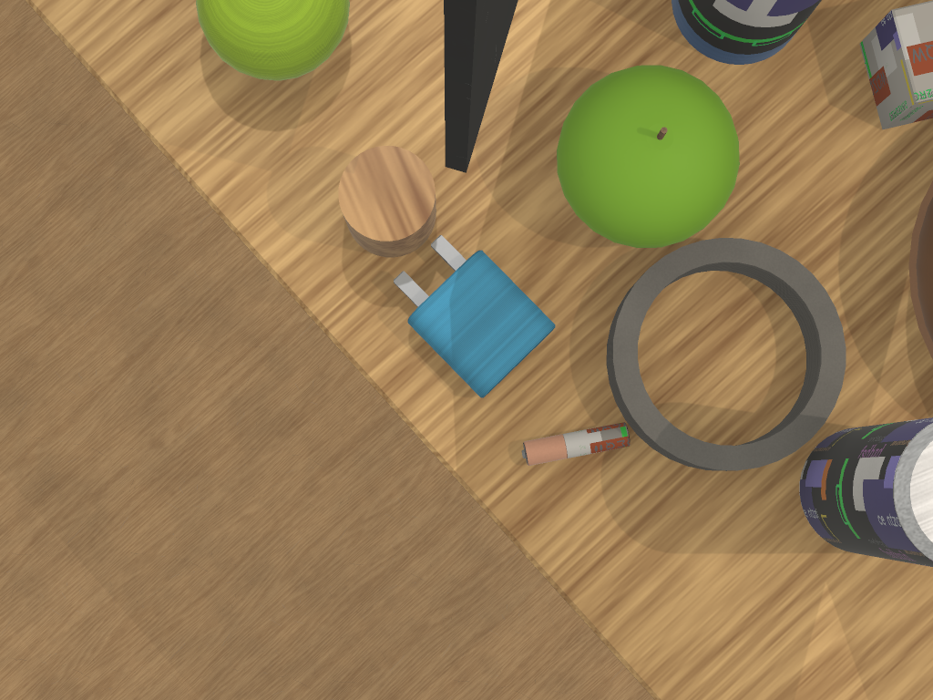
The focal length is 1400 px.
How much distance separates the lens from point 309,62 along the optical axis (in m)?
0.574

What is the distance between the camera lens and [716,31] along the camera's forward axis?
58.1cm

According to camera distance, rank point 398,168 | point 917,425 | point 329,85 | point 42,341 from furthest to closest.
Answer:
point 42,341 → point 329,85 → point 398,168 → point 917,425

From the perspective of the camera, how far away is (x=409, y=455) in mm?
1442

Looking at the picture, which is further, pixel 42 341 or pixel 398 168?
pixel 42 341

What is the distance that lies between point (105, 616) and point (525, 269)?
0.960 meters

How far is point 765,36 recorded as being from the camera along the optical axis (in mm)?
572

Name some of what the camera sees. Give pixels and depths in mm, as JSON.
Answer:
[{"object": "plug", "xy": [476, 318], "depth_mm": 577}, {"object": "cylinder", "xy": [388, 200], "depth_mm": 563}]

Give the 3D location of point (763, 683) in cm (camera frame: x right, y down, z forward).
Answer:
(12.5, 14.0, 58.7)

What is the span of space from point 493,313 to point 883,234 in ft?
0.575

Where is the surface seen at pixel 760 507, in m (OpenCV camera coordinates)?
(0.125, 0.067, 0.594)

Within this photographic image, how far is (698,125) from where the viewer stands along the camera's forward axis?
0.542 metres

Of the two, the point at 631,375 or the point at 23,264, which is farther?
the point at 23,264

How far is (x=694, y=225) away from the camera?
558mm

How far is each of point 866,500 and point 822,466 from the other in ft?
0.213

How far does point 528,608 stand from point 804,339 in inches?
34.42

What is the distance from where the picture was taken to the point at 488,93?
502 millimetres

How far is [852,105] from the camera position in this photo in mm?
611
